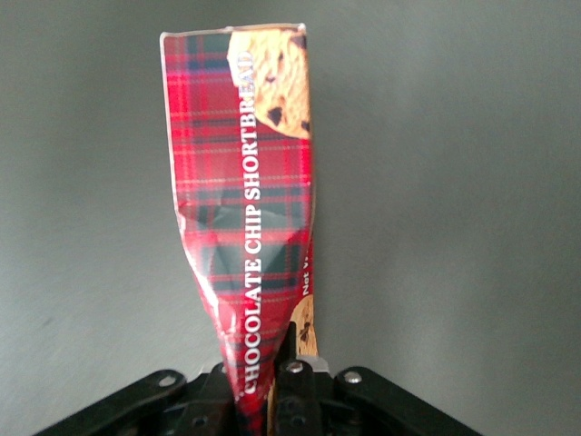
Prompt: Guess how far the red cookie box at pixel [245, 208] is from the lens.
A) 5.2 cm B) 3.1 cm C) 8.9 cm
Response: C

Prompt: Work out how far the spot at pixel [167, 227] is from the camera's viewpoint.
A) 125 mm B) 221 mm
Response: B

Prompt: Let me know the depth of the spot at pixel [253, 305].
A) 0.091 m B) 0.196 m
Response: A

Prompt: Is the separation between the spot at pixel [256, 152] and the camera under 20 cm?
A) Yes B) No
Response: A

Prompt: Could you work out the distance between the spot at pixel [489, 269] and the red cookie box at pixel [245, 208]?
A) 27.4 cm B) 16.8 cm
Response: B

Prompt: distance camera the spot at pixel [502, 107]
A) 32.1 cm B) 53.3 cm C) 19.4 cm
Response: C

